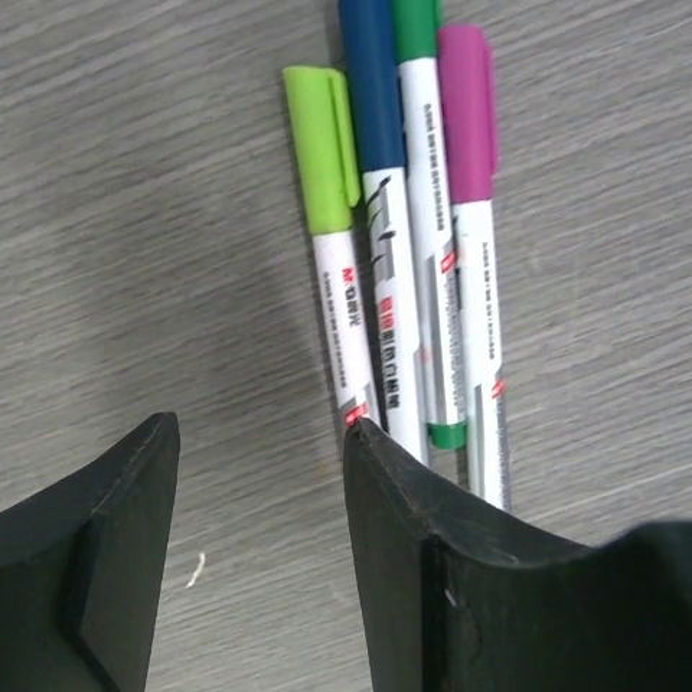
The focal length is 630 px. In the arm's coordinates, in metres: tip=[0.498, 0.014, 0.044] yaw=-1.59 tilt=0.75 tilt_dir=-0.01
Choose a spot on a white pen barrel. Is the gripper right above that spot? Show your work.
White pen barrel: pixel (333, 245)
Going straight down, the gripper lands at: (258, 407)
Gap right in the picture ≈ 0.020 m
Gap up in the picture ≈ 0.044 m
Picture right, in the arm's axes = (cos(yaw), sin(yaw)) = (cos(-1.59), sin(-1.59)) = (-0.019, -1.000)
Picture up, in the arm's axes = (-sin(yaw), cos(yaw)) = (1.000, -0.019)
Move = gap right · picture right + gap up · picture up = 0.020 · (-0.019, -1.000) + 0.044 · (1.000, -0.019) = (0.044, -0.021) m
New position = tip + move = (0.498, 0.014) + (0.044, -0.021) = (0.542, -0.007) m
Length of the move = √(0.044² + (-0.021)²) = 0.049 m
Lined up (within 0.02 m)? 0.049 ≥ 0.02, so no
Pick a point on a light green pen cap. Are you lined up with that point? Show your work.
Light green pen cap: pixel (316, 97)
Going straight down, the gripper lands at: (258, 407)
Gap right in the picture ≈ 0.014 m
Gap up in the picture ≈ 0.079 m
Picture right, in the arm's axes = (cos(yaw), sin(yaw)) = (cos(-1.59), sin(-1.59)) = (-0.019, -1.000)
Picture up, in the arm's axes = (-sin(yaw), cos(yaw)) = (1.000, -0.019)
Move = gap right · picture right + gap up · picture up = 0.014 · (-0.019, -1.000) + 0.079 · (1.000, -0.019) = (0.079, -0.016) m
New position = tip + move = (0.498, 0.014) + (0.079, -0.016) = (0.577, -0.002) m
Length of the move = √(0.079² + (-0.016)²) = 0.081 m
Lined up (within 0.02 m)? 0.081 ≥ 0.02, so no
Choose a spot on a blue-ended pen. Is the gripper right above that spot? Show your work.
Blue-ended pen: pixel (368, 29)
Going straight down, the gripper lands at: (258, 407)
Gap right in the picture ≈ 0.027 m
Gap up in the picture ≈ 0.095 m
Picture right, in the arm's axes = (cos(yaw), sin(yaw)) = (cos(-1.59), sin(-1.59)) = (-0.019, -1.000)
Picture up, in the arm's axes = (-sin(yaw), cos(yaw)) = (1.000, -0.019)
Move = gap right · picture right + gap up · picture up = 0.027 · (-0.019, -1.000) + 0.095 · (1.000, -0.019) = (0.094, -0.029) m
New position = tip + move = (0.498, 0.014) + (0.094, -0.029) = (0.592, -0.015) m
Length of the move = √(0.094² + (-0.029)²) = 0.098 m
Lined up (within 0.02 m)? 0.098 ≥ 0.02, so no
